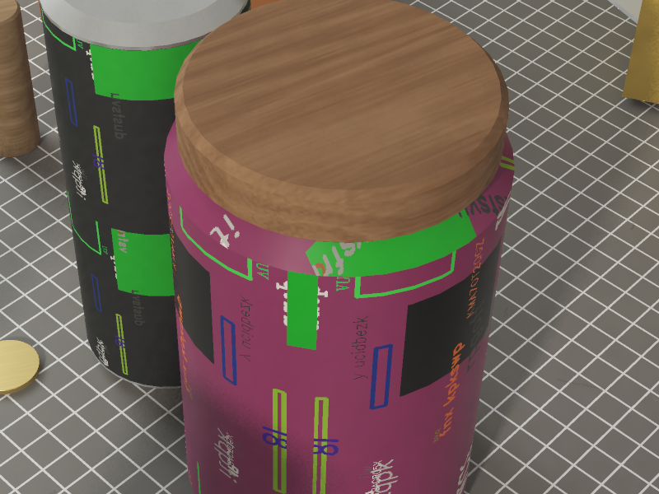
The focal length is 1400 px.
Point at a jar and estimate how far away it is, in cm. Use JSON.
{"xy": [335, 247], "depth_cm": 29.6}
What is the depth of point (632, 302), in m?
0.46
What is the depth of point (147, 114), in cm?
34.9
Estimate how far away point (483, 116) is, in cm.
30.4
